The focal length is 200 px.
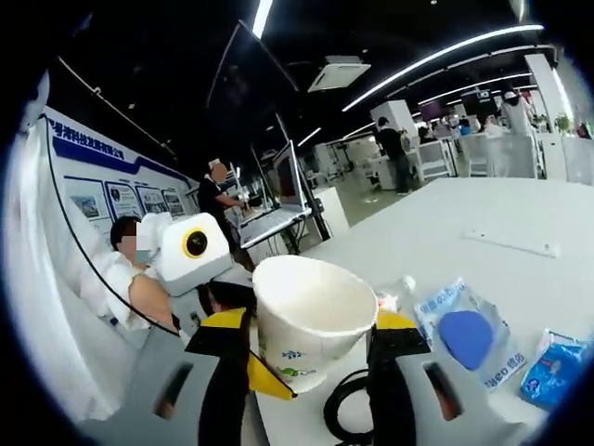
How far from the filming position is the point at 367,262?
49.8 centimetres

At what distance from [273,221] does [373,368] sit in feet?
2.233

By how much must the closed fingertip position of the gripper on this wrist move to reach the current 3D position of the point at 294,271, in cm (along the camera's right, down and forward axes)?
(-1.9, -2.5, 0.2)

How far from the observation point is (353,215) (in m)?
3.350

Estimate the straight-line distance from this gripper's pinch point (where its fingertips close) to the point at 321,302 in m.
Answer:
0.013

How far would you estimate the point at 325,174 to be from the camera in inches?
201.64

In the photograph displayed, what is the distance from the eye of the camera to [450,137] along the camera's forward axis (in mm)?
2420

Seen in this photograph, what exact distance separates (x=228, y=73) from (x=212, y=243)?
74.4 centimetres

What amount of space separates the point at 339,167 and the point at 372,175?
3.412 feet

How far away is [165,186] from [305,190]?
354.2 cm

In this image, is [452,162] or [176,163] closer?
[452,162]

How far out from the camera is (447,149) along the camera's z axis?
260.1 centimetres

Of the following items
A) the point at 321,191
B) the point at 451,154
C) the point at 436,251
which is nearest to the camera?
the point at 436,251

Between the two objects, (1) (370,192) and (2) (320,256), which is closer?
(2) (320,256)

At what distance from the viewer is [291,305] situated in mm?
113

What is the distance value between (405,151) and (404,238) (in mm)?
3217

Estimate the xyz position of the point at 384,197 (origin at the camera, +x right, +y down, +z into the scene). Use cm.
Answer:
(154.6, -56.8, 360.8)

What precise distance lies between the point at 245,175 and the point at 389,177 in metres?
3.289

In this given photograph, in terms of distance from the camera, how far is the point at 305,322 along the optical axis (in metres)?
0.107

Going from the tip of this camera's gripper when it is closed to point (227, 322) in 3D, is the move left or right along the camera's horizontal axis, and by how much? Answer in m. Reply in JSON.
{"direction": "left", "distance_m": 0.051}

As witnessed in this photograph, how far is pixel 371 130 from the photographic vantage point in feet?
15.871

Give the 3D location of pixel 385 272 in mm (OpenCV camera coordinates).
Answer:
(185, 108, 421)

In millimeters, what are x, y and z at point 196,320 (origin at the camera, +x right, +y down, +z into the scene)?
(-102, 87, 145)

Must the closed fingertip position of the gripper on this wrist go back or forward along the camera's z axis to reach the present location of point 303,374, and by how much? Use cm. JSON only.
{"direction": "back", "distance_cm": 3.7}

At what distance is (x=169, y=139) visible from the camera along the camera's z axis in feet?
9.367

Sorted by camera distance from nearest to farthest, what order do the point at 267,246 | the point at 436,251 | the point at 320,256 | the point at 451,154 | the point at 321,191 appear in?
the point at 436,251 → the point at 320,256 → the point at 267,246 → the point at 321,191 → the point at 451,154

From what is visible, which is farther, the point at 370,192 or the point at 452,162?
the point at 370,192
